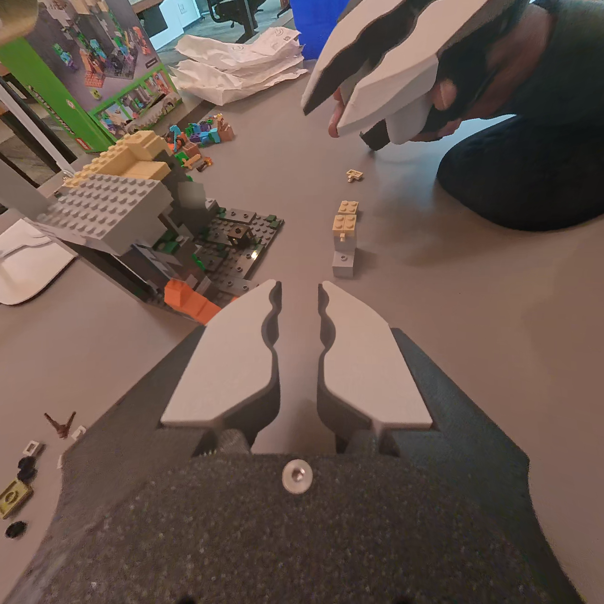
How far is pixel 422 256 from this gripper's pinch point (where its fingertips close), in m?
0.118

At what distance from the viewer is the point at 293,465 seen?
51 mm

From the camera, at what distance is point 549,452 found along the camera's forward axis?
0.126m

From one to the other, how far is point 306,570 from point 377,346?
0.059 meters

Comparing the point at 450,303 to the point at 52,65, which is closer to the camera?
the point at 450,303

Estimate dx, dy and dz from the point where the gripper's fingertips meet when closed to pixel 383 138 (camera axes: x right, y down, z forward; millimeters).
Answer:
(85, -159, 117)

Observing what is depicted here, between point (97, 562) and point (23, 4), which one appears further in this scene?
point (23, 4)

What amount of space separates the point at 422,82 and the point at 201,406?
18.5 cm

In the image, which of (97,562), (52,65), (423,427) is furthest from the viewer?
(52,65)

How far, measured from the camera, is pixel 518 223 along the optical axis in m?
0.196

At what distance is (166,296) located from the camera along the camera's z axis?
0.188 meters

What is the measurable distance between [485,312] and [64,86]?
576mm

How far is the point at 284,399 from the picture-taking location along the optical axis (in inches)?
6.48

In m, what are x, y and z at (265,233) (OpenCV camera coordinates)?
(-0.036, -0.067, 0.248)

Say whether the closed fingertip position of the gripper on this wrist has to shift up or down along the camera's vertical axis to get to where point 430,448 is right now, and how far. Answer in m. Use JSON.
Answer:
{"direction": "down", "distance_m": 0.043}

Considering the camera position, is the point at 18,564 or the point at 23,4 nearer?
the point at 18,564

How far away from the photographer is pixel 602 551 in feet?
0.350

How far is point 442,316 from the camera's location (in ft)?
0.572

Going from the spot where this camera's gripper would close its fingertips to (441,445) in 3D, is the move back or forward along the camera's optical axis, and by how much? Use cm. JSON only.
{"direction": "back", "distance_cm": 8.5}

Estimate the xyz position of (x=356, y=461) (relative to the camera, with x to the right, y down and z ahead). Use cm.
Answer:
(1.1, 3.2, 5.2)

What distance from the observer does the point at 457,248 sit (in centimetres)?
20.1

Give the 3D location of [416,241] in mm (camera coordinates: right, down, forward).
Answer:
(96, -51, 213)

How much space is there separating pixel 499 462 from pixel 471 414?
1.2 cm

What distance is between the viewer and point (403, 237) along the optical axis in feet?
0.713

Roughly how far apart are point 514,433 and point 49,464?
0.939ft

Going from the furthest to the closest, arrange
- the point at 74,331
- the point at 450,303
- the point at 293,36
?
the point at 293,36, the point at 74,331, the point at 450,303

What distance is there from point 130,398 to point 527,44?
294 millimetres
